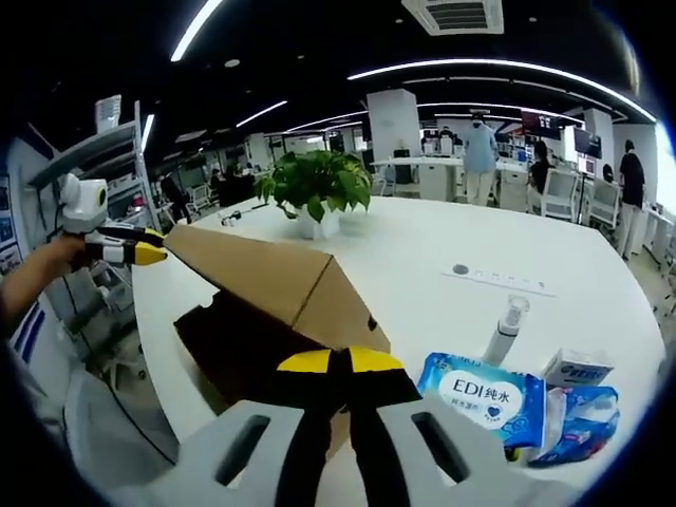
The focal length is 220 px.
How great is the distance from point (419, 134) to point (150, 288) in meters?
5.82

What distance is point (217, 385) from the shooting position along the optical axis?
7.21 inches

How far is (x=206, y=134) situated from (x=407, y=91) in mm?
5443

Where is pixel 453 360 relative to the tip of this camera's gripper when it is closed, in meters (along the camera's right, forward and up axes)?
(0.132, 0.100, -0.084)

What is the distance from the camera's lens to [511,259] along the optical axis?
1.507ft

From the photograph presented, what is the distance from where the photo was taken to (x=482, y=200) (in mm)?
2288

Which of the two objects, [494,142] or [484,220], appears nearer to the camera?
[484,220]

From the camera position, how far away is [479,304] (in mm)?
353

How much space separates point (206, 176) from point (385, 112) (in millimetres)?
5001

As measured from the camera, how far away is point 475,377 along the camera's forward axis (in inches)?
7.73

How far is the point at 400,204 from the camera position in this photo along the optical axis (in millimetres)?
1002

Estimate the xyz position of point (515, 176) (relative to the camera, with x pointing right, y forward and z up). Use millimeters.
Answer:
(2165, 1986, 893)

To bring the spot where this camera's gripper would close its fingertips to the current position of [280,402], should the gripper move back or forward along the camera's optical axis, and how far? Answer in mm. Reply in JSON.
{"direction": "back", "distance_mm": 68}

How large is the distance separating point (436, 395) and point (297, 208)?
1.993 feet

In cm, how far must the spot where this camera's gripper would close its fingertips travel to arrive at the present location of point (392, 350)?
21.5

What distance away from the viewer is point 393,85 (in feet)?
13.62

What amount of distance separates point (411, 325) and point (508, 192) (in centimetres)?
280.6

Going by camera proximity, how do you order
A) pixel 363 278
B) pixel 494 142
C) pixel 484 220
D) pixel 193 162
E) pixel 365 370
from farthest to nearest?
pixel 193 162 → pixel 494 142 → pixel 484 220 → pixel 363 278 → pixel 365 370

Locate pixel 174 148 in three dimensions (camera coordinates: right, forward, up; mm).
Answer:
(-4445, 4331, 2738)

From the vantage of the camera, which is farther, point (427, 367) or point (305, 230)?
point (305, 230)

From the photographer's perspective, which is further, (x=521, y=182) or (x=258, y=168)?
(x=258, y=168)

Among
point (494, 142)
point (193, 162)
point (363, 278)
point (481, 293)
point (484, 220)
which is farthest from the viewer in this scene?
point (193, 162)

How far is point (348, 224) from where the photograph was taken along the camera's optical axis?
832 mm

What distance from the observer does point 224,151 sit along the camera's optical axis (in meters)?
5.20

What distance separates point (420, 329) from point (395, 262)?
0.754ft

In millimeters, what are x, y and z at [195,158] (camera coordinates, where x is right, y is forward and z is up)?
(-3934, 4819, 2490)

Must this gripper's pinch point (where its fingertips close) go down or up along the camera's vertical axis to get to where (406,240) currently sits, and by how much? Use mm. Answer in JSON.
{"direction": "up", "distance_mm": 84}
